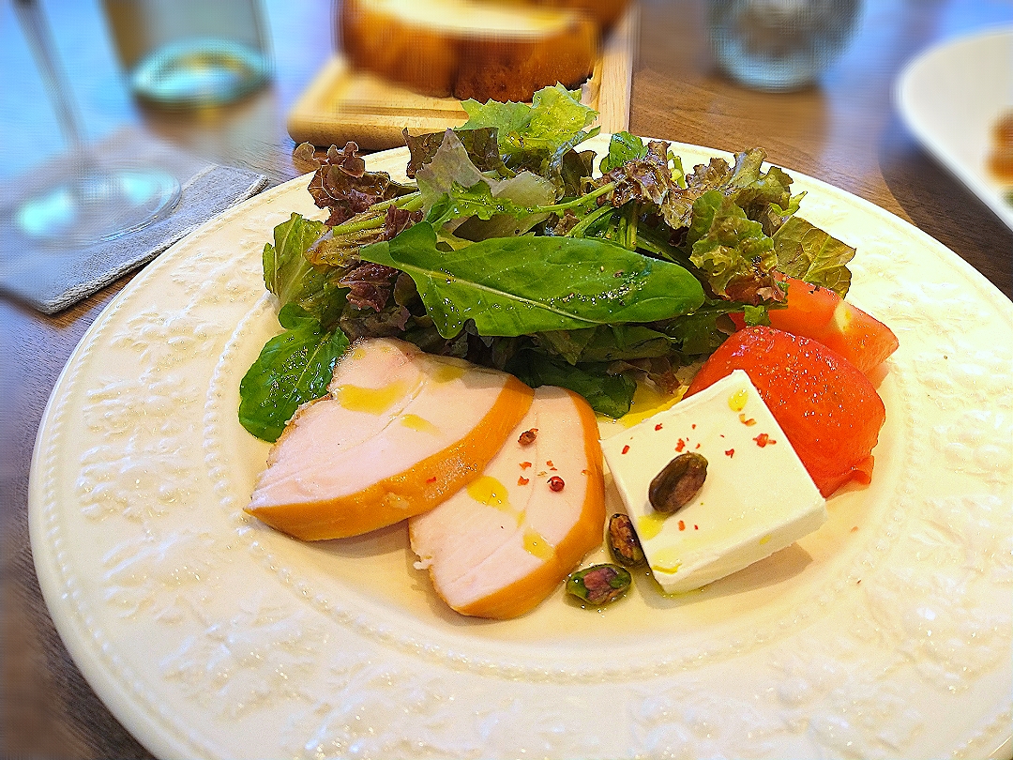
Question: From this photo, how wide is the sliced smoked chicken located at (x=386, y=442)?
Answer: About 0.042m.

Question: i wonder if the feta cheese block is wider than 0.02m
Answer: Yes.

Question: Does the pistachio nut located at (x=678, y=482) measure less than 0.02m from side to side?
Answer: Yes.

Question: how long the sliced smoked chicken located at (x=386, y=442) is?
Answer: About 0.072m.

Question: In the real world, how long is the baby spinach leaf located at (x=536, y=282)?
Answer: About 0.083m.

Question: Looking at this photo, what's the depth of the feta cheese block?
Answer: About 0.222m.

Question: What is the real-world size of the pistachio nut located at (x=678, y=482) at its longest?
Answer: About 0.016m.

